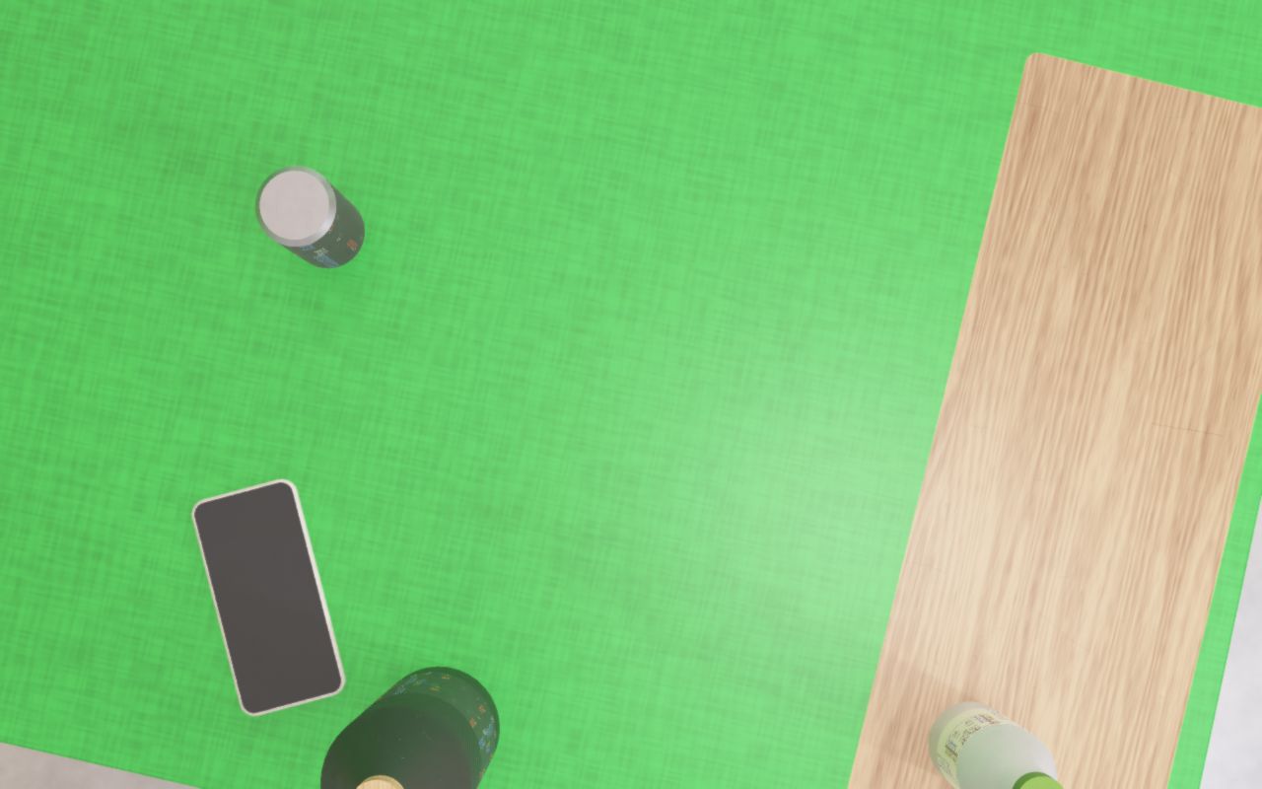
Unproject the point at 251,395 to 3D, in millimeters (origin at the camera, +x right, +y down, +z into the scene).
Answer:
(-273, 1, 1309)

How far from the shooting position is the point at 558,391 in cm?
130.9

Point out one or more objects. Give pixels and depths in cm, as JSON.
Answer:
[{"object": "phone", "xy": [268, 597], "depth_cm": 129.4}]

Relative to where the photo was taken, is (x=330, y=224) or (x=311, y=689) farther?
(x=311, y=689)

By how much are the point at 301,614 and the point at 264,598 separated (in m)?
0.029

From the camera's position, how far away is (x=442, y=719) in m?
1.081

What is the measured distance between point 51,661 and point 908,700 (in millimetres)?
612

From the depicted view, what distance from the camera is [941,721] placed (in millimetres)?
1279

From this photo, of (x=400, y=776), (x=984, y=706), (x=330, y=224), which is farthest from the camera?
(x=984, y=706)

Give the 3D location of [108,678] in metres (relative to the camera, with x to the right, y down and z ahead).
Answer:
(-0.373, 0.202, 1.300)

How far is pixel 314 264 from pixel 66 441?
0.220m

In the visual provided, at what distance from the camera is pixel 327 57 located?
1.320 metres

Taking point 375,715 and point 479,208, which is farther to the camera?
point 479,208

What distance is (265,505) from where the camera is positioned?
1.297 m

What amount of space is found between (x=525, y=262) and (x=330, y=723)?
35.8cm

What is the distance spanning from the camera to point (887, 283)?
1.311 m

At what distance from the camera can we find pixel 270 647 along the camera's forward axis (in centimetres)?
129.3

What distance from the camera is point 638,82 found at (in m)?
1.318
